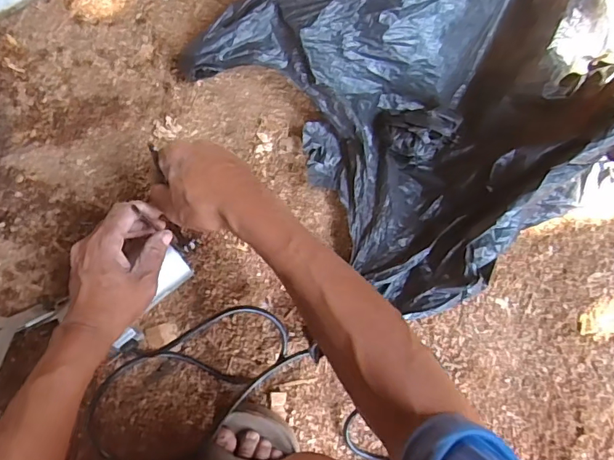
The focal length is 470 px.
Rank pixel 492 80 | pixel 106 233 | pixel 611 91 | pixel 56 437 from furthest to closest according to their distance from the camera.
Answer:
pixel 492 80 > pixel 611 91 > pixel 106 233 > pixel 56 437

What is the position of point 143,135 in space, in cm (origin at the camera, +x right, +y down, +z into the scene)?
(-19.3, -11.1, 53.6)

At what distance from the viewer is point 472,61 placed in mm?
586

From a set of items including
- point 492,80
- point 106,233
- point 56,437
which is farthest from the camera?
point 492,80

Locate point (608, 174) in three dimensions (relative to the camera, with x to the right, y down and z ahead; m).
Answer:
(0.344, -0.064, 0.572)

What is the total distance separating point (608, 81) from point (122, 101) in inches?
21.15

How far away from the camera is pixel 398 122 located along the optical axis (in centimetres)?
56.5

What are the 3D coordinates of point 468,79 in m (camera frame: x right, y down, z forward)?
(0.198, -0.187, 0.598)

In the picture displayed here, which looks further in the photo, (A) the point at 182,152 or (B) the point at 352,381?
(A) the point at 182,152

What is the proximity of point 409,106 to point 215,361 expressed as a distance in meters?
0.393

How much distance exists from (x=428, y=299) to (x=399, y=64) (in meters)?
0.272

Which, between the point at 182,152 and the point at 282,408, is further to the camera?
the point at 282,408

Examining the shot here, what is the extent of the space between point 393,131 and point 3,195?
456 millimetres

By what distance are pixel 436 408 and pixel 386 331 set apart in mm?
61

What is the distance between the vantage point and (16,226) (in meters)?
0.505

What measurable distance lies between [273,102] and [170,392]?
0.369 metres

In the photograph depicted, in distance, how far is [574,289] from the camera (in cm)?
64.8

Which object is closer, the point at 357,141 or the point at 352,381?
the point at 352,381

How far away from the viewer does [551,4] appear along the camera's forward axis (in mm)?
541

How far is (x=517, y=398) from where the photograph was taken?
2.067 ft

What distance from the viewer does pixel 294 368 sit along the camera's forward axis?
58.3 cm

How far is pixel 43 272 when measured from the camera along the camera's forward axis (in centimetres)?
51.9

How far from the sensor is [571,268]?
0.650 m
